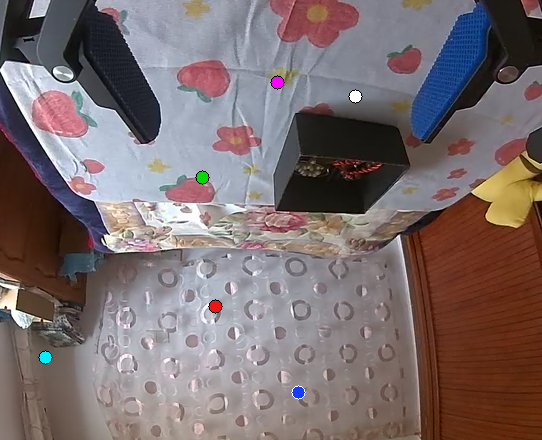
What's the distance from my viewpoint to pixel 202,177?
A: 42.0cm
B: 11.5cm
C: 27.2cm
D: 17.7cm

A

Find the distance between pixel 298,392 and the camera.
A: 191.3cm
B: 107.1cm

A

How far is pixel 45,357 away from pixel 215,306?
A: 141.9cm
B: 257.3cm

A

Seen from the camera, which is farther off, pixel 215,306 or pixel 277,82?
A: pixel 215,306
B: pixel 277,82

A

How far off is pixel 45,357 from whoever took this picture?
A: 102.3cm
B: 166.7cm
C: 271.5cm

B

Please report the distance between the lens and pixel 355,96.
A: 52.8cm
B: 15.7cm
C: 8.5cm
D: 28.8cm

D

